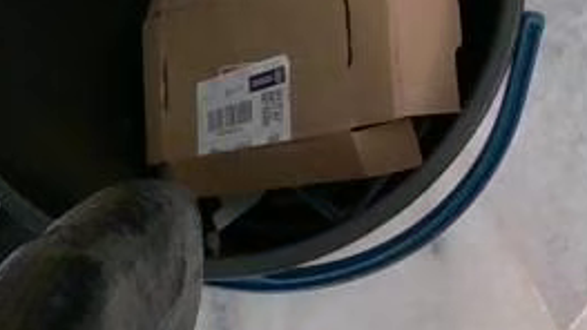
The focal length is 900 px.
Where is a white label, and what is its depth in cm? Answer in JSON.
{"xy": [246, 99], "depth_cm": 54.8}
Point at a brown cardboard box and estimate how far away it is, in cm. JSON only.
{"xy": [295, 52], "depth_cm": 51.3}
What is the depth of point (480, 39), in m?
0.457
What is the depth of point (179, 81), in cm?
59.4
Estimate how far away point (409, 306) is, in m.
0.662
